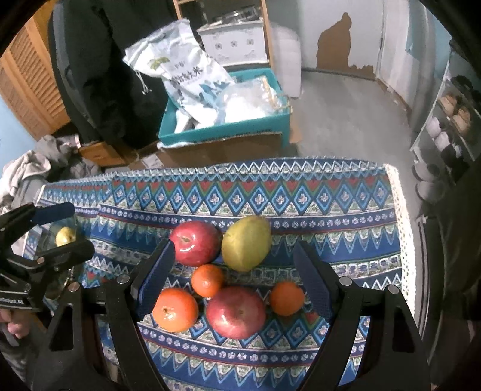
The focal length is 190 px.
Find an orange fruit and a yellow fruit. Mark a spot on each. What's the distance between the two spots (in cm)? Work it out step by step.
Orange fruit: at (176, 310), depth ≈ 19.5 cm
Yellow fruit: at (246, 242), depth ≈ 22.1 cm
Gap in the image plane ≈ 12.5 cm
Depth gap = 22.1 - 19.5 = 2.6 cm
Total distance = sqrt(gap in the image plane^2 + depth gap^2) = sqrt(12.5^2 + 2.6^2) = 12.8 cm
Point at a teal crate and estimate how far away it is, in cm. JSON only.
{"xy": [278, 124], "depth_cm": 42.7}
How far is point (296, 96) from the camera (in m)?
0.979
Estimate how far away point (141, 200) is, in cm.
33.7
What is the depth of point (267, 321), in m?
0.213
